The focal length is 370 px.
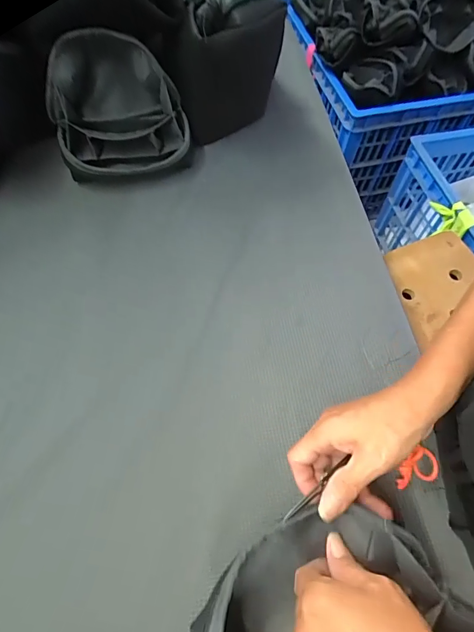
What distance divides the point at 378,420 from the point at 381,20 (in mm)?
1181

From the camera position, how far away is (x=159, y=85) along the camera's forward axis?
485 mm

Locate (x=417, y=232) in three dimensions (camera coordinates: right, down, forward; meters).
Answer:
(0.540, -0.249, 1.113)

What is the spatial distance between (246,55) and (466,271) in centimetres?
55.8

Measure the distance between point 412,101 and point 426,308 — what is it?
695 mm

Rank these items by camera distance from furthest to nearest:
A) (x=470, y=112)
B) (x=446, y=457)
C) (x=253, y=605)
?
(x=470, y=112) > (x=446, y=457) > (x=253, y=605)

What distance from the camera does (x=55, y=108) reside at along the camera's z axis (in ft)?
1.59

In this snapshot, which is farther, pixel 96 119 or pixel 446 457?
pixel 96 119

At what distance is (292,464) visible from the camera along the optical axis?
0.959 feet

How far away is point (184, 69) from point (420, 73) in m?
0.85

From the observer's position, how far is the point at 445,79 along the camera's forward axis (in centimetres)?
103.7

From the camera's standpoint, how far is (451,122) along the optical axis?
115.4cm

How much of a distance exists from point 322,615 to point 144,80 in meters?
0.58

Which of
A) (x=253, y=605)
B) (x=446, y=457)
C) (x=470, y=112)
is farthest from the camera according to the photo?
(x=470, y=112)

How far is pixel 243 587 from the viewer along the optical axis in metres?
0.27

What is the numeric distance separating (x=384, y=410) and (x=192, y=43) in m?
0.49

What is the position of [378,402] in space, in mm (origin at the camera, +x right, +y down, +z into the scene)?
(103, 63, 271)

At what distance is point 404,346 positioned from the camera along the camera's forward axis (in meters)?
0.40

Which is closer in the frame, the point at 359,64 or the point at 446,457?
the point at 446,457

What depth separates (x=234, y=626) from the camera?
0.850ft

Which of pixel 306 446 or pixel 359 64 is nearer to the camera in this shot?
pixel 306 446

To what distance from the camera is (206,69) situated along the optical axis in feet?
1.67

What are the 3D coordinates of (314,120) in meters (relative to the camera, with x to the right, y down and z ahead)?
(0.121, -0.307, 0.583)
